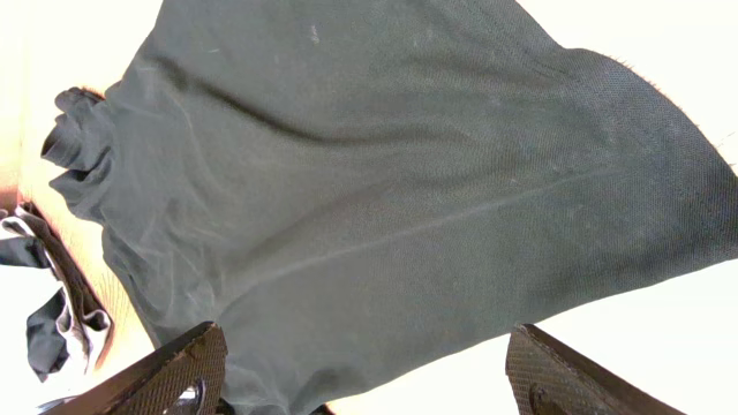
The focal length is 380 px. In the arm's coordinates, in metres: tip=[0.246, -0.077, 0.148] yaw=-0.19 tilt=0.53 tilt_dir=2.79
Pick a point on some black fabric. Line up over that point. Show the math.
Black fabric: pixel (377, 178)
Going straight down, the gripper lands at: (498, 186)
Offset right in the image ≈ -0.083 m
Offset up in the image ≈ -0.007 m (measured parallel to the ground, though from here the point appears above the landing spot)
Image right, in the arm's axes = (cos(yaw), sin(yaw)) = (cos(-0.19), sin(-0.19)) = (0.982, -0.189)
Image up, in the arm's axes = (-sin(yaw), cos(yaw)) = (0.189, 0.982)
Move = offset right × image right + offset up × image up = -0.083 × (0.982, -0.189) + (-0.007) × (0.189, 0.982) = (-0.083, 0.009) m
Goal = tip + move = (0.246, -0.077) + (-0.083, 0.009) = (0.163, -0.068) m
Distance to move = √((-0.083)² + 0.009²) = 0.083 m
Lined up already (within 0.02 m)? 0.083 ≥ 0.02, so no
